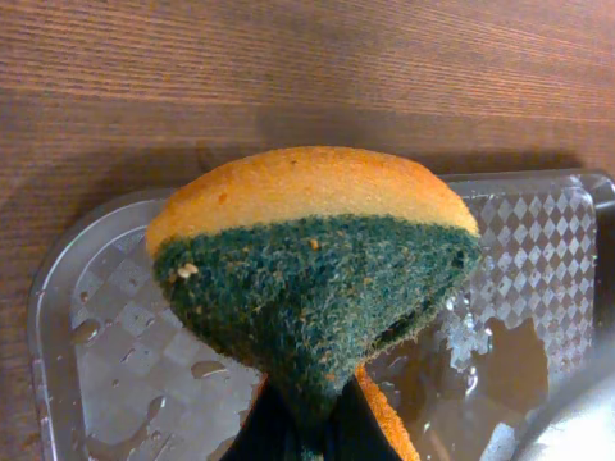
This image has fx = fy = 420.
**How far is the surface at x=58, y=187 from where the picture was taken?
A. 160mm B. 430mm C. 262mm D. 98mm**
A

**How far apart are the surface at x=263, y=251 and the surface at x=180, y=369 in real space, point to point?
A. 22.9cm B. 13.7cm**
B

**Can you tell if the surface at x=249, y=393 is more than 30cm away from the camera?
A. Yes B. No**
B

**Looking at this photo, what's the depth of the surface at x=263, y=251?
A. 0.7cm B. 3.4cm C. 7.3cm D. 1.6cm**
C

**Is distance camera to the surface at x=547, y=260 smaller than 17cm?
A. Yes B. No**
B

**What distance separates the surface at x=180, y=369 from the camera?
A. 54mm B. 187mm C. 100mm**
B

